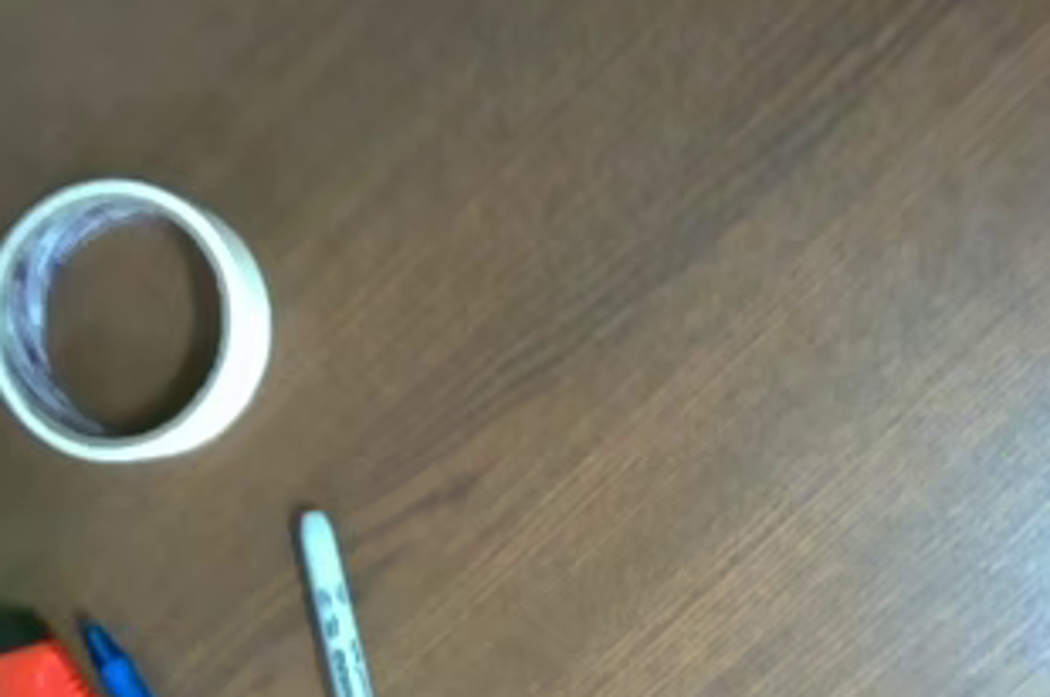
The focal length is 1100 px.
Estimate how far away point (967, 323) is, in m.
0.335
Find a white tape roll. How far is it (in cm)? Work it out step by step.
Location: (96, 208)
Edge pixels: (127, 181), (127, 461)
Size in the image = 461 − 181 = 280 px
Real size ≈ 9.1 cm
Distance = focal length × real size ÷ size in the image = 1100 × 9.1 ÷ 280 = 35.8 cm
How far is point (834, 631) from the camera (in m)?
0.342
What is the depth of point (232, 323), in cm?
34.8
